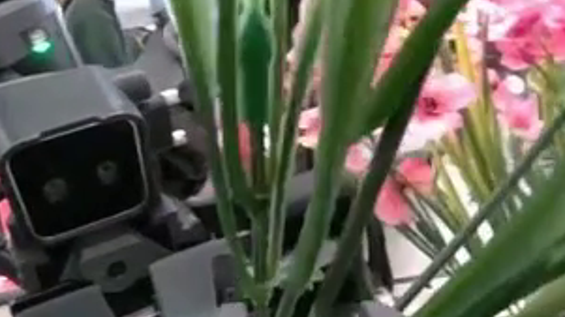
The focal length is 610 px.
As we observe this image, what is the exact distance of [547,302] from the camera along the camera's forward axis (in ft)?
0.214

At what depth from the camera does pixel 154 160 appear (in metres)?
0.212

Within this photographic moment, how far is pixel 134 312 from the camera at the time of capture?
19.6 cm

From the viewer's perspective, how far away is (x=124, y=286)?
0.198 metres

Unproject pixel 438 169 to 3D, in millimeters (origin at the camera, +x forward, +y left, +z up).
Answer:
(299, -75, -6)

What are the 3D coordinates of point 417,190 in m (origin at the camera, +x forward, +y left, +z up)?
(0.302, -0.066, -0.016)

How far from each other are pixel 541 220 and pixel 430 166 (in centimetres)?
24.1

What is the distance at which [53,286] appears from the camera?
7.94 inches

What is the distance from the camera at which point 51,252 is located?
202 mm

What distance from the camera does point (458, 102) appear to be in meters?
0.272

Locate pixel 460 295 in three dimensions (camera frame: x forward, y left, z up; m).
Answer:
(0.069, -0.020, -0.016)

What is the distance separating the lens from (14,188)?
0.611 ft

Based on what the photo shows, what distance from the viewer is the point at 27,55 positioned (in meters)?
0.234

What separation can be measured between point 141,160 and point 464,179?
0.540 feet
